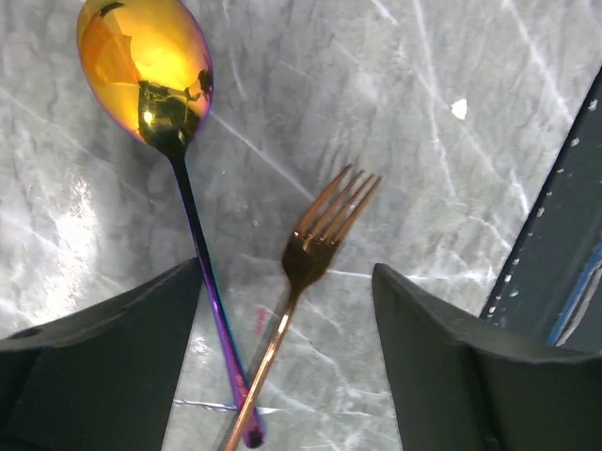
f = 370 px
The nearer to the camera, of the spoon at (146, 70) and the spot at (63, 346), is the spot at (63, 346).
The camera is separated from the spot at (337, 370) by 19 centimeters.
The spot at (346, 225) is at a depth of 17 centimeters.
